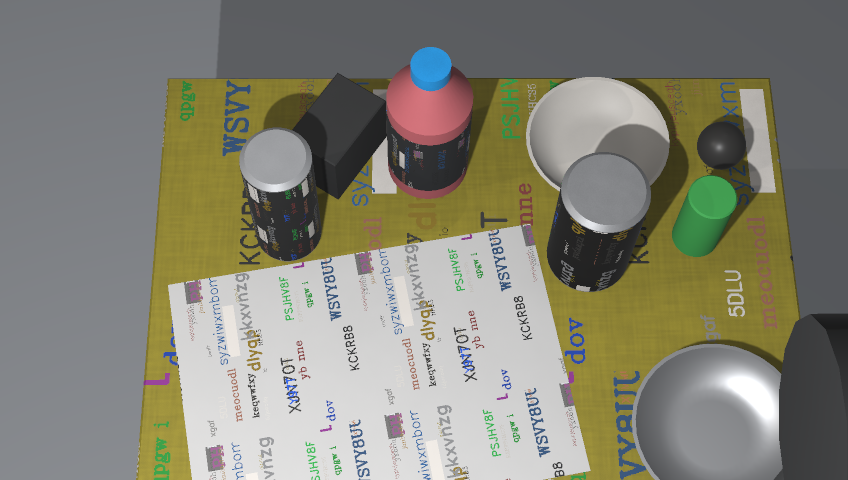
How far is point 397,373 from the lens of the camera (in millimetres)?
1080

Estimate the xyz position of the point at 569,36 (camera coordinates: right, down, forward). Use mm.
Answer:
(218, -305, 2077)

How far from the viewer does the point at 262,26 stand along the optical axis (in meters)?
2.078

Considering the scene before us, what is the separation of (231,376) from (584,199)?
0.307 metres

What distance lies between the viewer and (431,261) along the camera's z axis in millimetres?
1120

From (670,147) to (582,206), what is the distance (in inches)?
7.55

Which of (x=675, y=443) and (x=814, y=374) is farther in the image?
(x=675, y=443)

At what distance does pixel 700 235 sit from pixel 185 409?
422mm

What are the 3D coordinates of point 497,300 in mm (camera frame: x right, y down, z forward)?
(59, 48, 1106)

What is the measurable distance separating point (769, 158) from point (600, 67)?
91.3 centimetres

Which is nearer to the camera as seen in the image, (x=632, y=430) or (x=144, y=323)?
(x=632, y=430)

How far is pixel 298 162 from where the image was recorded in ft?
3.296

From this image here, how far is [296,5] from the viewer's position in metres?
2.094

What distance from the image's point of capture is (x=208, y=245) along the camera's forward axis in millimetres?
1123

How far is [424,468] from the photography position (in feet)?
3.442

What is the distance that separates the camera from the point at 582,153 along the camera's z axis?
45.58 inches

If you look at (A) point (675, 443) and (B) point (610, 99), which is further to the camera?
(B) point (610, 99)
